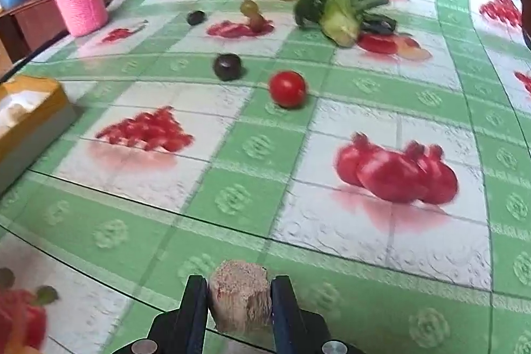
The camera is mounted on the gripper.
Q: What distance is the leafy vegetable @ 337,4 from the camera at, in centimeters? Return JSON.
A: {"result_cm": 30}
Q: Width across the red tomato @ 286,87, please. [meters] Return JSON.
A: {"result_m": 0.03}
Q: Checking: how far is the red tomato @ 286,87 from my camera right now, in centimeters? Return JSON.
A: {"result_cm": 24}
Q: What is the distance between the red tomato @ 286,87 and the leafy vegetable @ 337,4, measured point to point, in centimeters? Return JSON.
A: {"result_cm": 16}
